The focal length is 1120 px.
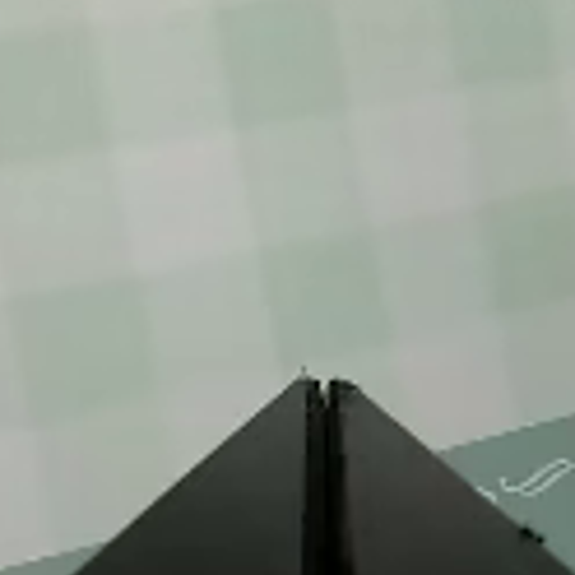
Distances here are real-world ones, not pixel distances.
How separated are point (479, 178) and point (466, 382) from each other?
0.228ft

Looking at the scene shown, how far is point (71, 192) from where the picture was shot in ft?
1.12

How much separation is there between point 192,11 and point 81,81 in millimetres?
41

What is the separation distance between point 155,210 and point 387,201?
0.251 ft

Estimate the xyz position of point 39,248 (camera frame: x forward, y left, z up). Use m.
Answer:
(0.339, 0.074, 0.012)

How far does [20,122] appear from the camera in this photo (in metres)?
0.34

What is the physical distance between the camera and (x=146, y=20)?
34.6 centimetres

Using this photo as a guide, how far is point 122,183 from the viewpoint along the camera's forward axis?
1.132 feet

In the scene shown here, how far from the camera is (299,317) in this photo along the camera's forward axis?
1.180ft

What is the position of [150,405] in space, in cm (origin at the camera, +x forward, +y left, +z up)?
(34.8, 4.2, -3.6)

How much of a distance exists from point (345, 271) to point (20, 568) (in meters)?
0.14

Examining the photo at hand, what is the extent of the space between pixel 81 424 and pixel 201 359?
0.04m

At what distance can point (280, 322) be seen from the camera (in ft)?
1.18

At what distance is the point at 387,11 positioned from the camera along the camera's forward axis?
1.199ft

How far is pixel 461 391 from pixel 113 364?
0.381ft

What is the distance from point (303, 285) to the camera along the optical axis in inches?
14.18

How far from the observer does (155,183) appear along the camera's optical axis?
347mm

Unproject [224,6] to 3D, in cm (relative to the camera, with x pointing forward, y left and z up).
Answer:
(35.2, 2.0, 8.9)
